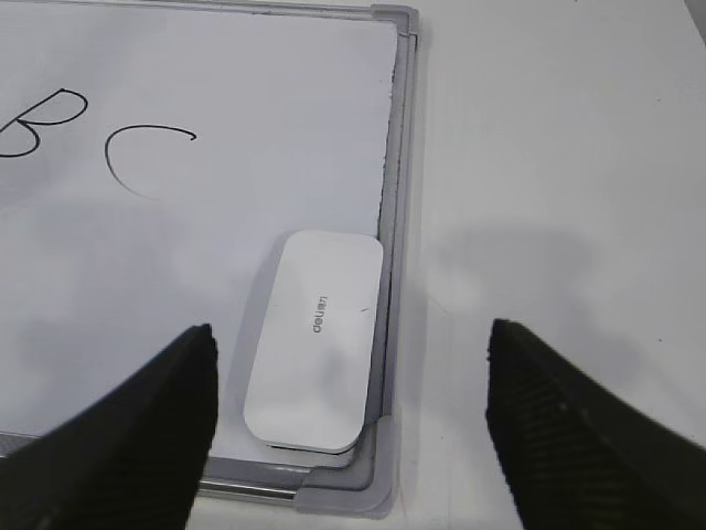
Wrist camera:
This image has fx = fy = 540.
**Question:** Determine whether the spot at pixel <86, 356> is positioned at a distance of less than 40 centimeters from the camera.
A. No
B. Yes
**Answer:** B

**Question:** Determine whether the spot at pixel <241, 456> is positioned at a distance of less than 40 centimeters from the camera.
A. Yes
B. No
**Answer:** A

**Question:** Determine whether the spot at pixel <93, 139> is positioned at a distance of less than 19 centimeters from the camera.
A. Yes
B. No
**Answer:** B

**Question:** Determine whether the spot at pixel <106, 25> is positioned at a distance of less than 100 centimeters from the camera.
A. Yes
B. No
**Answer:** A

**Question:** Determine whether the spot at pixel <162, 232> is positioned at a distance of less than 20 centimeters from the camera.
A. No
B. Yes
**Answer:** A

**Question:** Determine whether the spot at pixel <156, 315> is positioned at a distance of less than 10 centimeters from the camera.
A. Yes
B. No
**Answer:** B

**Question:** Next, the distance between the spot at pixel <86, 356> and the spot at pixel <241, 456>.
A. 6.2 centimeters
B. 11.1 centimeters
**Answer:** B

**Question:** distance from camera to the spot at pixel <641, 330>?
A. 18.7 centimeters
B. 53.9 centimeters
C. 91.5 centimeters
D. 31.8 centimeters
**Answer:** D

